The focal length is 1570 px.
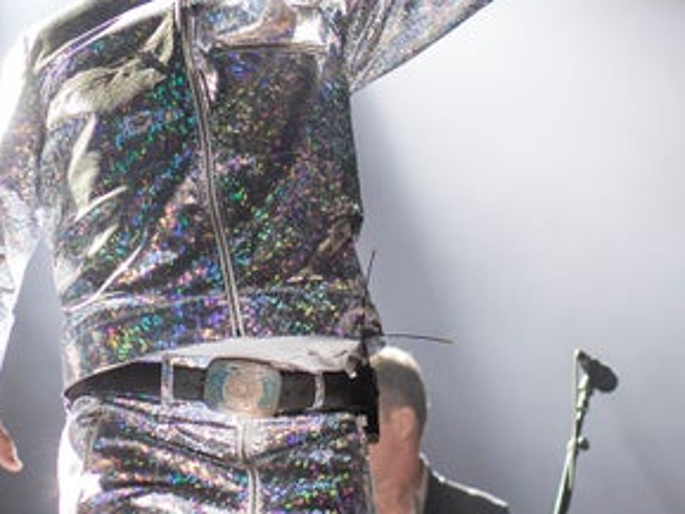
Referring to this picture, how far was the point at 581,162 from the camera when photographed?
7379mm

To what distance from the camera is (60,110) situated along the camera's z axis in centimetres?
225

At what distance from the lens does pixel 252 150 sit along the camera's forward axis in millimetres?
2159

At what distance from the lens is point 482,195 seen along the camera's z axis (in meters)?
7.64

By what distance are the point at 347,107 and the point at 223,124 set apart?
235mm

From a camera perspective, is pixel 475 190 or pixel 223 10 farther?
pixel 475 190

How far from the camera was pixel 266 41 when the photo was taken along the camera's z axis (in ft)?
7.41

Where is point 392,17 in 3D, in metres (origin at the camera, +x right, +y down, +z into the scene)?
(0.08, -0.37, 2.40)

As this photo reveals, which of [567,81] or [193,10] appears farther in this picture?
[567,81]

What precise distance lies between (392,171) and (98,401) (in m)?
5.91

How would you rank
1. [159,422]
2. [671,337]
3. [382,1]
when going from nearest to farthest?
[159,422] < [382,1] < [671,337]

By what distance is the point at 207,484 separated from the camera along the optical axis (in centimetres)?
195

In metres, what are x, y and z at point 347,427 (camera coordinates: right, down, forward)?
(0.01, 0.22, 2.04)

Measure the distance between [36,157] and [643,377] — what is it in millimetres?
5107

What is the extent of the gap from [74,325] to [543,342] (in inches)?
212

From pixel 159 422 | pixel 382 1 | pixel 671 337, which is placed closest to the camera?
pixel 159 422

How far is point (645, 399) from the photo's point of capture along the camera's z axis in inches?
276

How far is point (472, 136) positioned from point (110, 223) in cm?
569

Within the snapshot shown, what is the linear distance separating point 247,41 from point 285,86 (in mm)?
88

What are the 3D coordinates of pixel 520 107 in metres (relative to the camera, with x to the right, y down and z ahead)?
(0.86, -0.73, 7.59)

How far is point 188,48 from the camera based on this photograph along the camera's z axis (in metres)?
2.22

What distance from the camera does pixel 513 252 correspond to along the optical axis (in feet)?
24.6

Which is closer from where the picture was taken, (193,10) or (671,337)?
(193,10)
